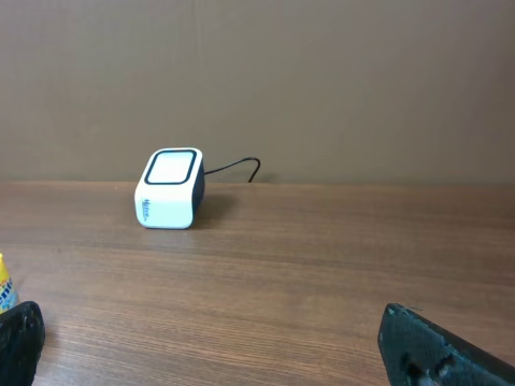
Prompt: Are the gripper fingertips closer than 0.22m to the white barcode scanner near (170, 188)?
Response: No

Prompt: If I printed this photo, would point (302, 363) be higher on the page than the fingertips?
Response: No

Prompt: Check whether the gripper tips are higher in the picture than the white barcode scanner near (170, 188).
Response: No

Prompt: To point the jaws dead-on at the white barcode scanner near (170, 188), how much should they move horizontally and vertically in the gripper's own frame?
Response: 0.063m to the left, then 0.136m down

